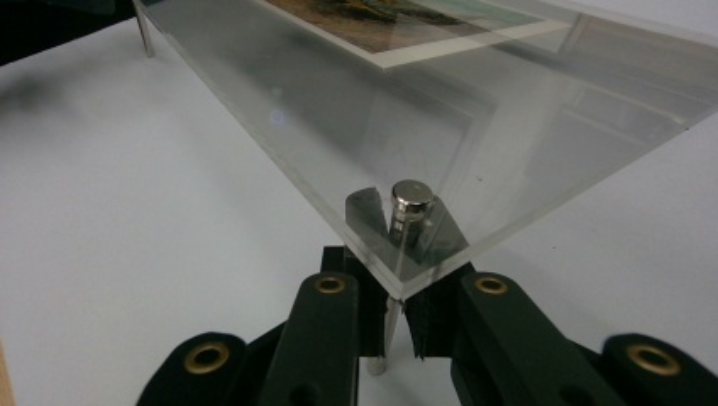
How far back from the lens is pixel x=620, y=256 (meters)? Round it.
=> Approx. 0.13 m
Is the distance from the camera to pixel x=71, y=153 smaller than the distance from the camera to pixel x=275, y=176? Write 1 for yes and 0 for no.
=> 0
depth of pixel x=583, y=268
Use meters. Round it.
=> Approx. 0.12 m
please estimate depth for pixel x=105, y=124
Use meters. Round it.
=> Approx. 0.23 m
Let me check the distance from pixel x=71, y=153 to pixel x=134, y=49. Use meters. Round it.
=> Approx. 0.14 m
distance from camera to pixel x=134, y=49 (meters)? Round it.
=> Approx. 0.31 m
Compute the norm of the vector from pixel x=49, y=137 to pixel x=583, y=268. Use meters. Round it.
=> Approx. 0.30 m
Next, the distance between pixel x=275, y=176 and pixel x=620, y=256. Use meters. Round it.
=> Approx. 0.14 m
